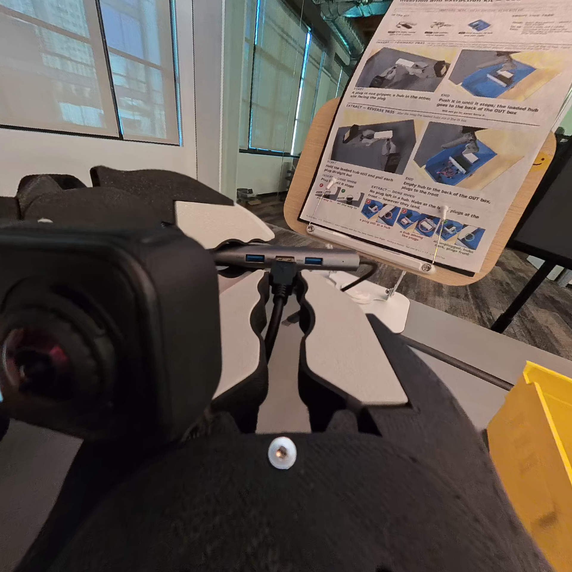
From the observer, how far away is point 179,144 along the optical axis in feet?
9.766

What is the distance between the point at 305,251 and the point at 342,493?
0.136 m

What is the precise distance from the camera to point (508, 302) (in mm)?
2316

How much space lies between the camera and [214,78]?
2.675 metres

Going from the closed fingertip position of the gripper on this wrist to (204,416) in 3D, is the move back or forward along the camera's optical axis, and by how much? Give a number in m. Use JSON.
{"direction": "back", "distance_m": 0.083}

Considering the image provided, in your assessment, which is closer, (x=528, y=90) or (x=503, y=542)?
(x=503, y=542)

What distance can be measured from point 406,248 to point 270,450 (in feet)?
1.244

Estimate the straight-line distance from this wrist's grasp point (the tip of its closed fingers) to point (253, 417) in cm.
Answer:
19.1

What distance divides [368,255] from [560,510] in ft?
1.022

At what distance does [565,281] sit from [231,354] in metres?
4.480

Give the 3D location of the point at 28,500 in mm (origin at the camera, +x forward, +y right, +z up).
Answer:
(182, -195, -162)

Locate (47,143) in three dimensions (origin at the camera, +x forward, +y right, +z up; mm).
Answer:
(1963, -1953, 1168)

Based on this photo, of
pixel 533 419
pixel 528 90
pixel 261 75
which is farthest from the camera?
pixel 261 75

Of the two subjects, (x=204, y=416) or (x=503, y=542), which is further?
(x=204, y=416)

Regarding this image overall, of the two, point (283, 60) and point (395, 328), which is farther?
point (283, 60)

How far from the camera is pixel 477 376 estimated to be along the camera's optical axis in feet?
1.239

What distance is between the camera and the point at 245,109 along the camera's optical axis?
3.742m

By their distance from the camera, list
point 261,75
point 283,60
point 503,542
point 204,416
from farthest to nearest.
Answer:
point 283,60 → point 261,75 → point 204,416 → point 503,542

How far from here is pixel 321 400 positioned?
2.78 inches

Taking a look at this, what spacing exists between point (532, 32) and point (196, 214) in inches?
21.24

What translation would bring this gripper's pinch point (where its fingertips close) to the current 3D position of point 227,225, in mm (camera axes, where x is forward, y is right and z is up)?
(6, -36, 31)

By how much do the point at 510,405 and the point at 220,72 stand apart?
3534 millimetres

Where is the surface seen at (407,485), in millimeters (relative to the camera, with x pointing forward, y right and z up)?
(46, 23, -38)

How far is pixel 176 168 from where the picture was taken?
3.000m

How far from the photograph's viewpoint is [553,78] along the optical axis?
308 mm

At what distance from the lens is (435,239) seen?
0.354m

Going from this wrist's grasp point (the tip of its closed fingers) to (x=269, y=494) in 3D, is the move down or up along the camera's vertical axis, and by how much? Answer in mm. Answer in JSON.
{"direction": "down", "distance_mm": 45}
